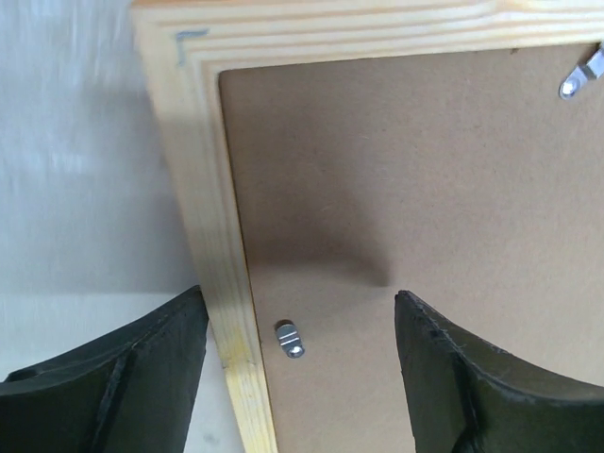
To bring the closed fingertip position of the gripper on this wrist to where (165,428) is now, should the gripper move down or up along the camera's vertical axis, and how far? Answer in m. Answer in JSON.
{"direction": "down", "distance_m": 0.025}

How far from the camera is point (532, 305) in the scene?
0.587ft

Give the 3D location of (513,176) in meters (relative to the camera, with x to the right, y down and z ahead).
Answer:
(0.075, -0.018, 0.138)

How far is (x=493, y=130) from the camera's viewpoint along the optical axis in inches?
5.01

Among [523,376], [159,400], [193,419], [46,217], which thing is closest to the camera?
[523,376]

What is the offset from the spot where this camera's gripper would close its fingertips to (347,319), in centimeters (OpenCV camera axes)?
(1.7, 1.2, 1.3)

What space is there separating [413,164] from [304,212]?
3.9 centimetres

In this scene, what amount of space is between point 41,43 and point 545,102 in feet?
0.466

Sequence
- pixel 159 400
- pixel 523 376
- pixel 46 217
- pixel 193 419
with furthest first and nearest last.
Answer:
1. pixel 193 419
2. pixel 46 217
3. pixel 159 400
4. pixel 523 376

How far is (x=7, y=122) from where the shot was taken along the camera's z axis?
10.8 cm

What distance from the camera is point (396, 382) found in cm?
19.1

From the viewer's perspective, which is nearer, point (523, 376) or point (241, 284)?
point (523, 376)

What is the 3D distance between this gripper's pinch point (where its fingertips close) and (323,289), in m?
0.008

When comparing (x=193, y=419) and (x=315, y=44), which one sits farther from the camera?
(x=193, y=419)

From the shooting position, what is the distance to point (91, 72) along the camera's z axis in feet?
0.344

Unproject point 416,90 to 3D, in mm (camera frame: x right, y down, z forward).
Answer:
(33, -40, 116)

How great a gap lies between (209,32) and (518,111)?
0.314 feet

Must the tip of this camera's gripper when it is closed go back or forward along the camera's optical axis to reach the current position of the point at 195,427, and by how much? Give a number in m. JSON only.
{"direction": "forward", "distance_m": 0.050}

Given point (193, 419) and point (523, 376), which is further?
point (193, 419)

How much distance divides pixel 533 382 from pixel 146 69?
4.04 inches

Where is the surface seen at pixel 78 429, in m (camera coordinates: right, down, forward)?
(-0.036, 0.033, 0.066)

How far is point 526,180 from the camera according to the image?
14.0 cm

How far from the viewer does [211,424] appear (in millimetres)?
197

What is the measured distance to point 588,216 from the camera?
0.155 metres

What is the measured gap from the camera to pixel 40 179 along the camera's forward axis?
0.118 metres

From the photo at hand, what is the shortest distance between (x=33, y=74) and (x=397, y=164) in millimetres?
101

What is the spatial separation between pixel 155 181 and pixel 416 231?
0.292 ft
